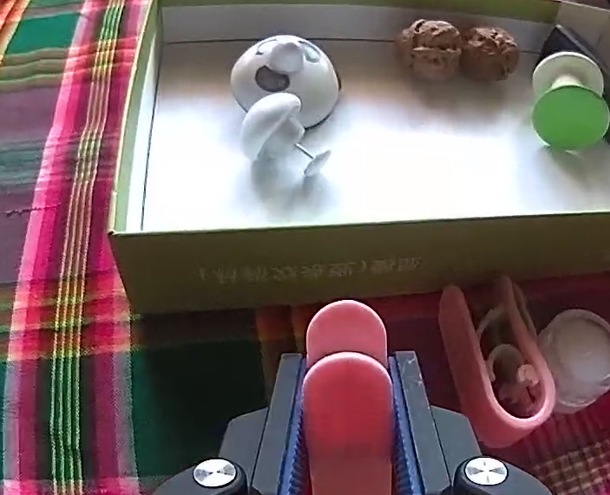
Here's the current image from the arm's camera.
Which sits closer to the camera, the white round cap at (585, 355) or the green suction-cup holder at (569, 104), in this frame? Answer in a sentence. Of the white round cap at (585, 355) and the green suction-cup holder at (569, 104), the camera is closer to the white round cap.
Find the depth of the shallow green box at (390, 260). Roughly is fine. Answer in a sentence. The shallow green box at (390, 260) appears at a camera distance of 139 millimetres.
From this vantage point, how far off is the white mushroom-shaped holder at (272, 139)? Roughly is fine. Answer in a sentence. The range from the camera to the white mushroom-shaped holder at (272, 139) is 173 millimetres.
What's the distance from my viewpoint to the spot at pixel (91, 121)? Roughly is fine. Answer in a sentence. Relative to the camera, the spot at pixel (91, 121) sits at a depth of 200 millimetres.
i need the depth for the pink clip at (346, 425)
Roughly is fine. Answer in a sentence. The distance between the lens and the pink clip at (346, 425) is 102 millimetres.
Of the spot at pixel (186, 196) and the pink strap at (498, 373), which is a longer way from the camera? Answer in a sentence. In terms of distance to the camera, between the spot at pixel (186, 196) and the pink strap at (498, 373) the larger belongs to the spot at pixel (186, 196).
